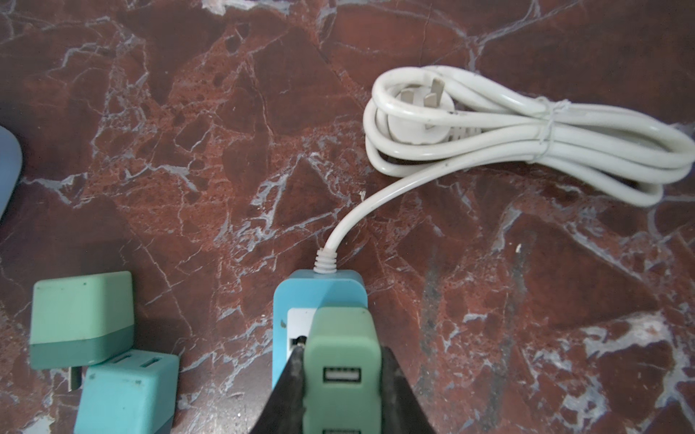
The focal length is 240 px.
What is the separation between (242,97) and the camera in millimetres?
168

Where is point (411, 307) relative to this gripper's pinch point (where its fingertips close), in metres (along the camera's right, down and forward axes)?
(0.047, 0.002, 0.060)

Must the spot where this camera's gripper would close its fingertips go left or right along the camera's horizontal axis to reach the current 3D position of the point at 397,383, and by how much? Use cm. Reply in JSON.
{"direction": "right", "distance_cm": 1.9}

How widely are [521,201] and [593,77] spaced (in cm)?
9.0

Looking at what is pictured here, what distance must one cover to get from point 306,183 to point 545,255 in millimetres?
157

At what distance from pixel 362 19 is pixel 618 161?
16.7cm

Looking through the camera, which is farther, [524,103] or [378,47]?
[378,47]

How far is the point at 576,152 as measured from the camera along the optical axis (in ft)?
0.42

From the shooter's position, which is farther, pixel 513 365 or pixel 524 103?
pixel 513 365

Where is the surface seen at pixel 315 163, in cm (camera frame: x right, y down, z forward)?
(-1.5, -3.4, 16.3)

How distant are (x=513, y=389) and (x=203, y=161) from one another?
239 millimetres

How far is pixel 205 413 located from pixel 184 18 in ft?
0.82

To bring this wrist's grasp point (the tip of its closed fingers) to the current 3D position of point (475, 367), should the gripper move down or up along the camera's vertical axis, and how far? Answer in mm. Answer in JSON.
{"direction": "down", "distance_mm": 35}

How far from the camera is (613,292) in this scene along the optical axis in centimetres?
15.0

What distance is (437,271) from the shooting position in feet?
0.51

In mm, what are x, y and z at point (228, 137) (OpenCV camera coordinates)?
(-74, -51, 166)

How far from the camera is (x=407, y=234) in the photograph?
0.515 feet

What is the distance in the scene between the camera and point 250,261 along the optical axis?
16.0cm

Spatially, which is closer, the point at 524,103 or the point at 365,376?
the point at 365,376

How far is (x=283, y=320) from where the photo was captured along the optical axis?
0.13 m

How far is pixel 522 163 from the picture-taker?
0.16m

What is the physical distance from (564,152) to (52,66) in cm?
33.2

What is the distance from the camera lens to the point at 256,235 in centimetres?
16.1

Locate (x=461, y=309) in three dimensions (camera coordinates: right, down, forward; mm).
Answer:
(77, 53, 153)

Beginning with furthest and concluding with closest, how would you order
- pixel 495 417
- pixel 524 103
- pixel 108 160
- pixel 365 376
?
1. pixel 108 160
2. pixel 495 417
3. pixel 524 103
4. pixel 365 376

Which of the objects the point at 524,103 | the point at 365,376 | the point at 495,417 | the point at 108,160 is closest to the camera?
the point at 365,376

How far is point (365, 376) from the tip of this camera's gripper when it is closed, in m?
0.02
